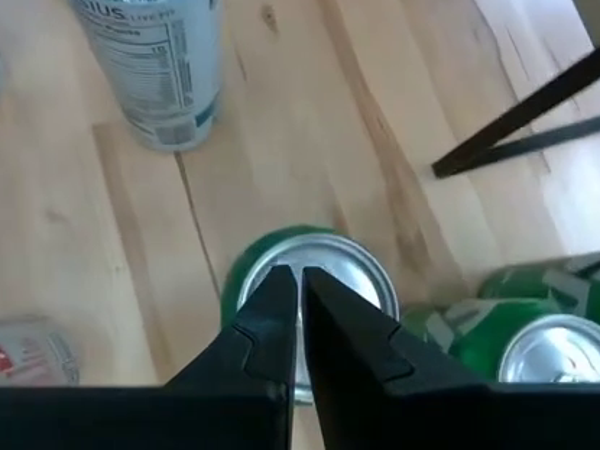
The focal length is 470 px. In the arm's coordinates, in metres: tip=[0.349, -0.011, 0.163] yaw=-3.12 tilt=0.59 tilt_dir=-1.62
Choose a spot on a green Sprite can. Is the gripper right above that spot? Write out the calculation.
Green Sprite can: pixel (302, 245)
Where the gripper would land: (269, 306)
Gap right in the picture: about 0.004 m
Gap up in the picture: about 0.018 m
Picture right, in the arm's axes = (cos(yaw), sin(yaw)) = (cos(-3.12), sin(-3.12)) = (-1.000, -0.022)
Picture up, in the arm's axes = (-sin(yaw), cos(yaw)) = (0.022, -1.000)
Move = gap right * picture right + gap up * picture up = 0.004 * (-1.000, -0.022) + 0.018 * (0.022, -1.000) = (-0.004, -0.018) m
Goal = tip + move = (0.349, -0.011) + (-0.004, -0.018) = (0.345, -0.029) m
Length of the move = sqrt((-0.004)^2 + (-0.018)^2) = 0.018 m
Lined up (within 0.02 m)? 0.018 < 0.02, so yes
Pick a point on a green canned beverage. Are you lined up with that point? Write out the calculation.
Green canned beverage: pixel (524, 343)
Where the gripper would land: (269, 306)
Gap right in the picture: about 0.081 m
Gap up in the picture: about -0.015 m
Picture right, in the arm's axes = (cos(yaw), sin(yaw)) = (cos(-3.12), sin(-3.12)) = (-1.000, -0.022)
Picture up, in the arm's axes = (-sin(yaw), cos(yaw)) = (0.022, -1.000)
Move = gap right * picture right + gap up * picture up = 0.081 * (-1.000, -0.022) + (-0.015) * (0.022, -1.000) = (-0.081, 0.013) m
Goal = tip + move = (0.349, -0.011) + (-0.081, 0.013) = (0.268, 0.002) m
Length of the move = sqrt((-0.081)^2 + 0.013^2) = 0.082 m
Lined up (within 0.02 m)? 0.082 >= 0.02, so no
